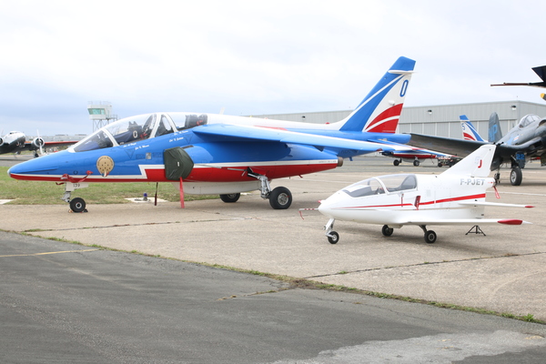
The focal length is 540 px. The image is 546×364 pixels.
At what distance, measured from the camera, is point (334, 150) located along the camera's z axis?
17844 mm

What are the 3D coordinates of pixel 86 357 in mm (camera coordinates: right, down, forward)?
(-1517, 1428, 4379)

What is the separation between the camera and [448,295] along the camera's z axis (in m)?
6.69

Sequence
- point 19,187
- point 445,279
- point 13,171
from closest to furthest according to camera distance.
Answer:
point 445,279 → point 13,171 → point 19,187

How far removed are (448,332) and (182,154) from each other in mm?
10930

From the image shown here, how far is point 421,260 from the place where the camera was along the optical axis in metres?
8.80

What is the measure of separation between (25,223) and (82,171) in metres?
2.10

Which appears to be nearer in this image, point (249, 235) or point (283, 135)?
point (249, 235)

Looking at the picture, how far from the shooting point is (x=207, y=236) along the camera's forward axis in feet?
36.4

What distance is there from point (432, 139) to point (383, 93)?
25.5ft

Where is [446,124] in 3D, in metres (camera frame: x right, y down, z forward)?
(23.78, -7.93, 73.69)

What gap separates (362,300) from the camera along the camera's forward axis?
6387 mm

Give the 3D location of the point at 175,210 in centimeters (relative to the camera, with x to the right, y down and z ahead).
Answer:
(-285, 84, 1567)

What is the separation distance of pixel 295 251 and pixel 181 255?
1990 millimetres

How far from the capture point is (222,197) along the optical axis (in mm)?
18000

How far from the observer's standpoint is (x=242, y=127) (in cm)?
1612

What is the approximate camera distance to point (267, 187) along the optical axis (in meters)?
16.3

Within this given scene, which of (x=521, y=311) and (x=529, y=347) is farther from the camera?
(x=521, y=311)

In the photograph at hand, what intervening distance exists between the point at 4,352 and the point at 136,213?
10692 mm

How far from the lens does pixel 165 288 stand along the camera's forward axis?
22.4ft

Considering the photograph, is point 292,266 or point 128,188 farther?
point 128,188

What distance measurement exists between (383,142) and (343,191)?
8.05m

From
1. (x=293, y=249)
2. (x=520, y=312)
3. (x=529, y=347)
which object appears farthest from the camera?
(x=293, y=249)
